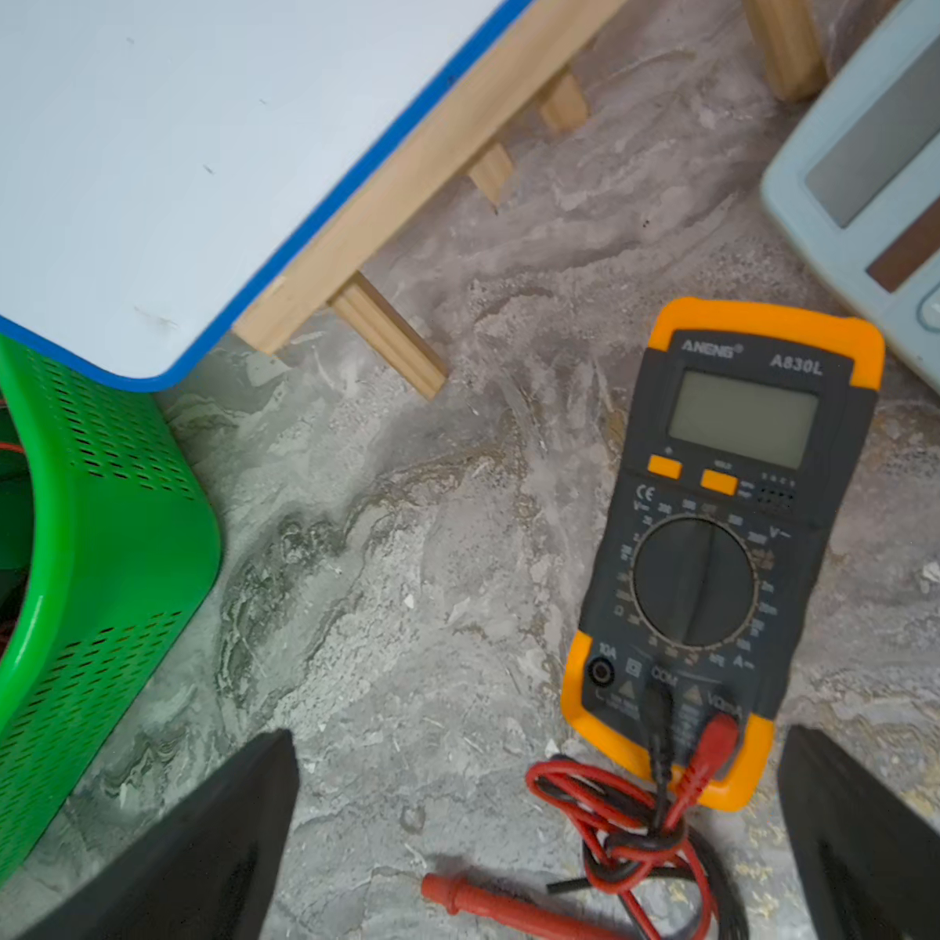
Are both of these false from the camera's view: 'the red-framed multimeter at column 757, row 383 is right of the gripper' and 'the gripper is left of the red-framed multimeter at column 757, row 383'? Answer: no
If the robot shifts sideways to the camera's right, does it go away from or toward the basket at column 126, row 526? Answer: away from
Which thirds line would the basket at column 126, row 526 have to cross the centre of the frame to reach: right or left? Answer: right
